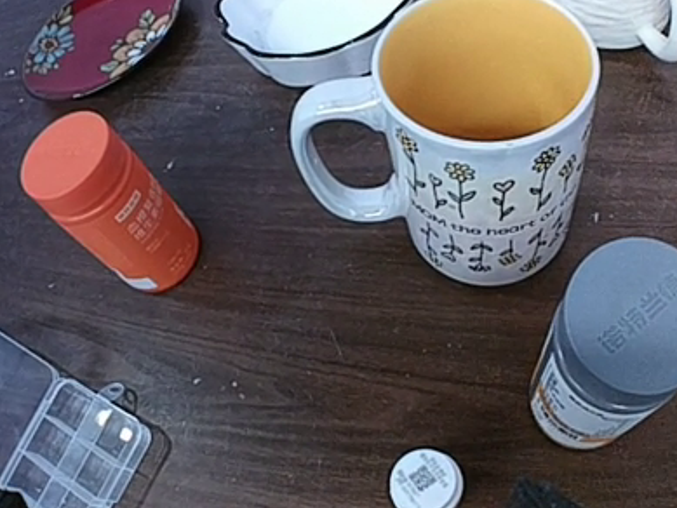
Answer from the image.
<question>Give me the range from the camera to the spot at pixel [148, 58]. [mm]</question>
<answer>Depth: 437 millimetres.</answer>
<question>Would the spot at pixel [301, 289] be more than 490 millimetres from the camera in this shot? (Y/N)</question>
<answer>N</answer>
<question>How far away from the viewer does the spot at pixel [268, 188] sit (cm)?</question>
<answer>Estimated at 35.1 centimetres.</answer>
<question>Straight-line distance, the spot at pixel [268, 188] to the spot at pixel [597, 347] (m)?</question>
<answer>approx 0.232 metres</answer>
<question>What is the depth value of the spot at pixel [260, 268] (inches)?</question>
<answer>Estimated at 12.8 inches.</answer>
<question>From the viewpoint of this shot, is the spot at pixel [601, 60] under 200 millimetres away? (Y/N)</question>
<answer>N</answer>
